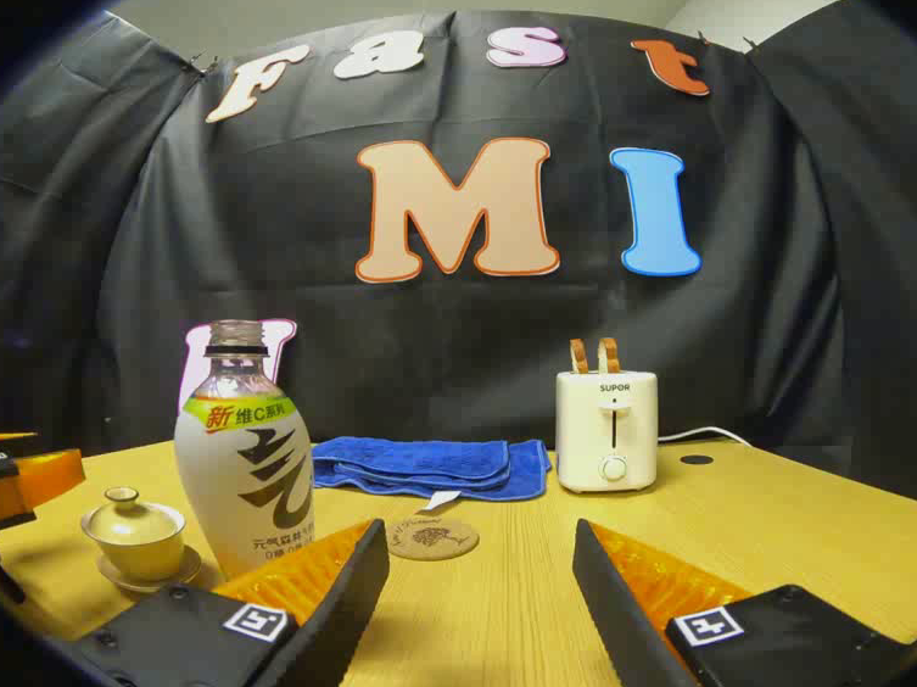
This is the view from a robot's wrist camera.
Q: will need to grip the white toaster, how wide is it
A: 0.126 m
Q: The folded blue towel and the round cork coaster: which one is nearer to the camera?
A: The round cork coaster
